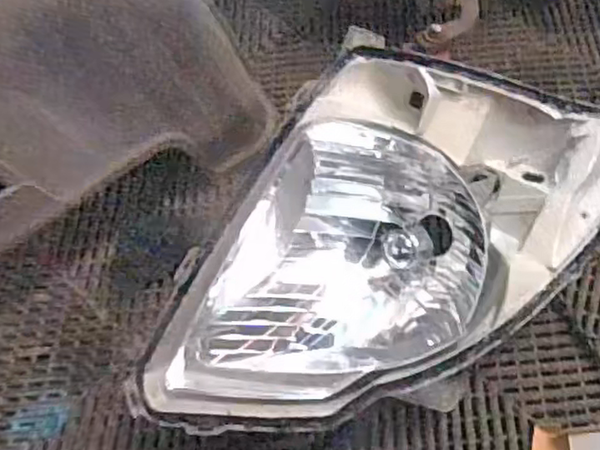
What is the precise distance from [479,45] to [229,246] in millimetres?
406

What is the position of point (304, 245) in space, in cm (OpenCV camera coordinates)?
(0.9, 1.8, 62.6)

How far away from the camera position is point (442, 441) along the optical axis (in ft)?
2.01

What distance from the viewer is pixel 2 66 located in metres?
0.58

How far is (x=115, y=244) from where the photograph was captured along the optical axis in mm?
748

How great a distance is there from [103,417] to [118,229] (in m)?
0.18

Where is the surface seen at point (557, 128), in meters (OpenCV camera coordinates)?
(0.239, -0.088, 0.561)

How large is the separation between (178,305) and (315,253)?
12.5cm

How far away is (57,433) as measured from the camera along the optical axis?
2.295 feet

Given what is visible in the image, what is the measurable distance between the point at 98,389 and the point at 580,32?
680 millimetres

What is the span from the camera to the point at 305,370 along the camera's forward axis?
0.58m

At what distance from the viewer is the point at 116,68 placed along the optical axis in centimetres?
64.7

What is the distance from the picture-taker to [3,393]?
2.349ft

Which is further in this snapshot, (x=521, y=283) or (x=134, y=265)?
(x=134, y=265)

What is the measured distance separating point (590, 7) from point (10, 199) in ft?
2.26

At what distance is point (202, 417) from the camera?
0.58 meters

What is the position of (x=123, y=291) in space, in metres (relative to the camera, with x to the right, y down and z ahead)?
(-0.173, 0.066, 0.747)

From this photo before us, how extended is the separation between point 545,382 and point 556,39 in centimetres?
42.9

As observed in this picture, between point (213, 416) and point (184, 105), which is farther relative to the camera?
point (184, 105)

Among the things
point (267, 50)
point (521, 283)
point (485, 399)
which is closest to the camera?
point (521, 283)

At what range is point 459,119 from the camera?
56.5 centimetres

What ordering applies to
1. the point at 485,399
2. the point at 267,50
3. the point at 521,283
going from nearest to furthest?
1. the point at 521,283
2. the point at 485,399
3. the point at 267,50
